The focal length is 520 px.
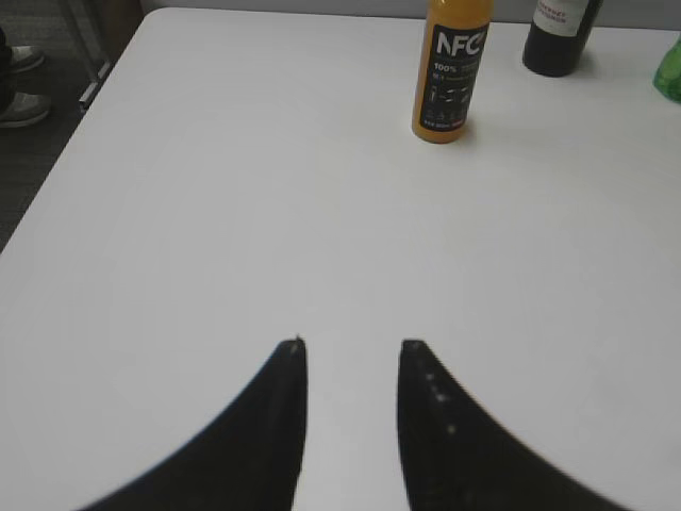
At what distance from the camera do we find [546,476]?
0.069m

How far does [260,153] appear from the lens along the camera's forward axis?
0.516m

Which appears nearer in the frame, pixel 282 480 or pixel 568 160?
pixel 282 480

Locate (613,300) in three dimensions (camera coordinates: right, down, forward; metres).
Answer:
(0.204, 0.045, 0.398)

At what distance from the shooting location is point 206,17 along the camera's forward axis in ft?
2.269

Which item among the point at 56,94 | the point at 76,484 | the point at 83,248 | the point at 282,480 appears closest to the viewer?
the point at 282,480

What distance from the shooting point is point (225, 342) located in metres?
0.383

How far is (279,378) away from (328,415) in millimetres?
265

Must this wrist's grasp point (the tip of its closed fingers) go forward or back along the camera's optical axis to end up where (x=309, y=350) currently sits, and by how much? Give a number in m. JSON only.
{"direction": "forward", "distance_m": 0.257}

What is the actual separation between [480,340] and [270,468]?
325 mm

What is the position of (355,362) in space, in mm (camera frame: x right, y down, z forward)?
(9, 86, 370)

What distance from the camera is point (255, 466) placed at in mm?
71

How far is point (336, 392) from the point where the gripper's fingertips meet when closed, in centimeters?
24.7

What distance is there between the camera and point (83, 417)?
1.146 feet

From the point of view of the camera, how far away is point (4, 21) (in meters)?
2.145

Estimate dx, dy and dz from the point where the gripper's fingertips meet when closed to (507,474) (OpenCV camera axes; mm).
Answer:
(19, -2, -51)

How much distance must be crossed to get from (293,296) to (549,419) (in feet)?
0.652

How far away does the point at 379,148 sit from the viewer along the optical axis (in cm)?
51.6

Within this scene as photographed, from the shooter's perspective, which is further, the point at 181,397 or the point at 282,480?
the point at 181,397

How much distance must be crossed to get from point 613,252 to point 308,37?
1.429 ft

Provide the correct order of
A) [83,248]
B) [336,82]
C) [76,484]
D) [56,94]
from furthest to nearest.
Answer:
[56,94]
[336,82]
[83,248]
[76,484]

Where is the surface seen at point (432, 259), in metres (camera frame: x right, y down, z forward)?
(0.073, 0.015, 0.427)

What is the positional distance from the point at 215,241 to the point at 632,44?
1.769 feet

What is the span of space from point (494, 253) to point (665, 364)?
0.460 ft

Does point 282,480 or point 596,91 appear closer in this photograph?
point 282,480

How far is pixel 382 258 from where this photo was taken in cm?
42.9

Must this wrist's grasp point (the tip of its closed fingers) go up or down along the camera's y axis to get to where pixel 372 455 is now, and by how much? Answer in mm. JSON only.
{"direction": "down", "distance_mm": 102}
